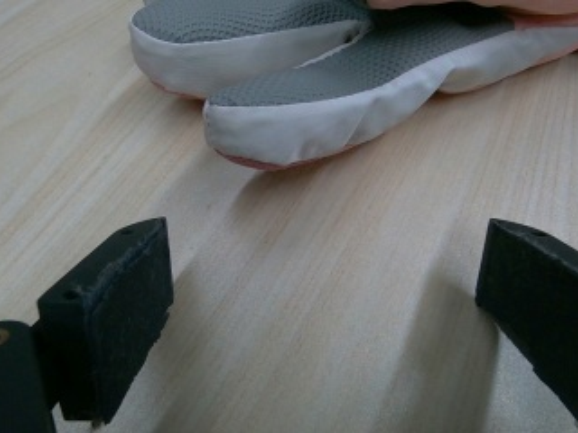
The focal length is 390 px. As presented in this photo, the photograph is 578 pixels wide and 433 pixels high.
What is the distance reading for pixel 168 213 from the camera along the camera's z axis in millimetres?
115

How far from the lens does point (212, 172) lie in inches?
4.80

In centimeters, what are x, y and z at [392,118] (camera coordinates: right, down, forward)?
(2.8, -2.7, 10.7)

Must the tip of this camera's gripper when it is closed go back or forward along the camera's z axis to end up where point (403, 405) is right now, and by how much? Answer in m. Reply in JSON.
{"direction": "back", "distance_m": 0.022}

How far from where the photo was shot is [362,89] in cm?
9.9

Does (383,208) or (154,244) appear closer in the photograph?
(154,244)

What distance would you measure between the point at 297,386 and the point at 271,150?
0.186 ft

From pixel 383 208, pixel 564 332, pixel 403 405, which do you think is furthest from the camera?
pixel 383 208

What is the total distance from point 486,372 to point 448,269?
0.027m

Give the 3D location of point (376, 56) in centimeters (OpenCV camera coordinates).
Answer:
(2.4, -4.3, 10.6)

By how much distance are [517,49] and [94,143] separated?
13.8 cm

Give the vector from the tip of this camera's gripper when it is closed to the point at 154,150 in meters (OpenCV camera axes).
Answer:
(-0.053, -0.029, 0.012)

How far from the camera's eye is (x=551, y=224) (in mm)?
114

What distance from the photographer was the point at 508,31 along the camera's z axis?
0.118 meters

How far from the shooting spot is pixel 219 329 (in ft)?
0.327

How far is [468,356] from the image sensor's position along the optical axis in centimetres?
9.7

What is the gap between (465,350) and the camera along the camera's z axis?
0.320 ft

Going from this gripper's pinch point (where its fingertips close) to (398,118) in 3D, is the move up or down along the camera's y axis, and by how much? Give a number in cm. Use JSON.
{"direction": "up", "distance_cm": 3.5}

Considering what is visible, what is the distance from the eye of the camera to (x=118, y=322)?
0.065m

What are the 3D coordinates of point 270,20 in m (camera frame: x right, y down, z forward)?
(-0.006, -0.057, 0.114)

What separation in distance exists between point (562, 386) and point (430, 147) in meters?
0.079

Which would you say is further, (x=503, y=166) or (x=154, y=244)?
(x=503, y=166)

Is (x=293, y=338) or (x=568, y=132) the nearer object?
(x=293, y=338)

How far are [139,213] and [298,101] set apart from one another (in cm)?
5.7

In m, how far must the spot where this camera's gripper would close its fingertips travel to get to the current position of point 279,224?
0.014

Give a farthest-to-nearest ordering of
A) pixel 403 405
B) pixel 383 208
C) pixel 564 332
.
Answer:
pixel 383 208
pixel 403 405
pixel 564 332
